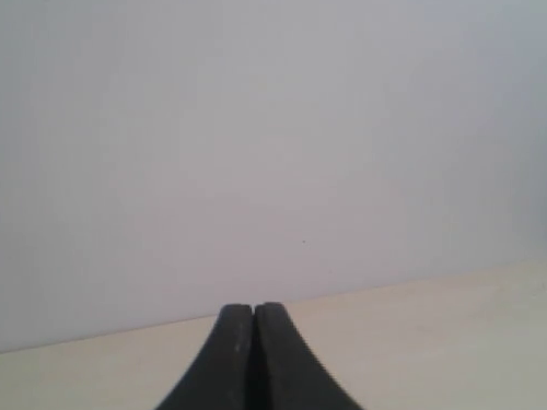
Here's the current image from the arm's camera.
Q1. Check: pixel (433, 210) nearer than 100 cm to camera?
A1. Yes.

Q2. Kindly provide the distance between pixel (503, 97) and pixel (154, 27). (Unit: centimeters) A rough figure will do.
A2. About 41 cm.

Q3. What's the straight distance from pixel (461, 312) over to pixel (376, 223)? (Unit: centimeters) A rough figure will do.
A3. About 14 cm.

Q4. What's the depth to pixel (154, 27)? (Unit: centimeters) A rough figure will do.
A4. About 58 cm.

